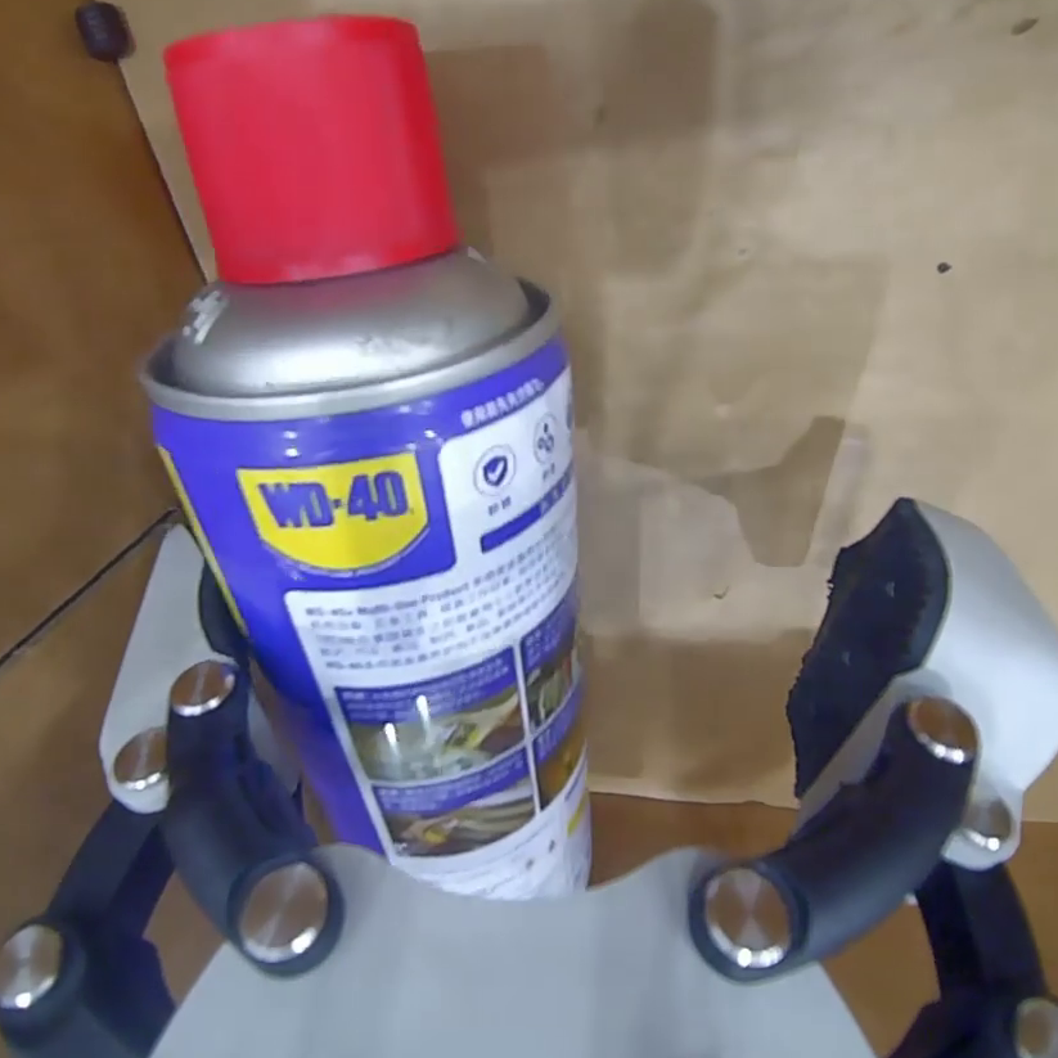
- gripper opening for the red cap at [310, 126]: 1.1 in.
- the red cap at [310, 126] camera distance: 2.6 in.
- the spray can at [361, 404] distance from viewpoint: 2.6 in.
